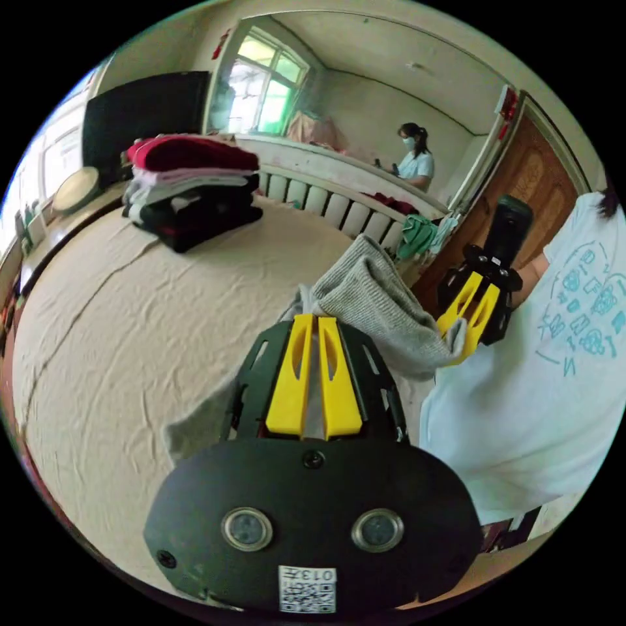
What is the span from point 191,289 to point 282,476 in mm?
379

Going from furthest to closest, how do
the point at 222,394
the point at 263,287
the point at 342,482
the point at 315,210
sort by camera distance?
1. the point at 315,210
2. the point at 263,287
3. the point at 222,394
4. the point at 342,482

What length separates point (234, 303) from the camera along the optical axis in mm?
326

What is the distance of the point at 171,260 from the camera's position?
13.38 inches

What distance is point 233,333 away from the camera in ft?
0.954

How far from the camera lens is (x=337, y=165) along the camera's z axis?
2.593 ft

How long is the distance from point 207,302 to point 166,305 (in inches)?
3.27

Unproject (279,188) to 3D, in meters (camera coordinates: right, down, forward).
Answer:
(-0.228, -0.789, 0.943)

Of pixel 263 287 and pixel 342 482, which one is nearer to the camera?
pixel 342 482

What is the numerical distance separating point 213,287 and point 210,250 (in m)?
0.132

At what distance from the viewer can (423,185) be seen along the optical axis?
0.747 m

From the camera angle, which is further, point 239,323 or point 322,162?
point 322,162

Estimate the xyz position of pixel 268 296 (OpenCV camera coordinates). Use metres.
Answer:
(-0.096, -0.045, 0.360)

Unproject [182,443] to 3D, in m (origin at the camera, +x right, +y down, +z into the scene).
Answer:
(-0.161, 0.149, 0.152)

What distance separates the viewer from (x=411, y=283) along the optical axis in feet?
4.005

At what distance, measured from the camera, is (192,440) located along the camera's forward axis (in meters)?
0.161

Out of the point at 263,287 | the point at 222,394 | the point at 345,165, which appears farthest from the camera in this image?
the point at 345,165

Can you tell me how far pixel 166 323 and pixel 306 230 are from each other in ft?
1.593

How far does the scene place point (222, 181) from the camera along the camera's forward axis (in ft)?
1.138

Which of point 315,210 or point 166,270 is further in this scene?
point 315,210

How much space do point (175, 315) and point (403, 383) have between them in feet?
1.479

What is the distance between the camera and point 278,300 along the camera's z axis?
1.181ft

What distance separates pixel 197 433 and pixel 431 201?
48.39 inches
